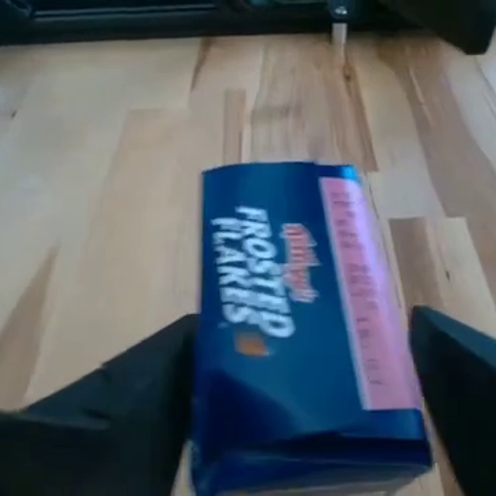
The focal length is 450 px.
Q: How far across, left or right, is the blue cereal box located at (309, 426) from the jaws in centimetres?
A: left by 0.4 centimeters
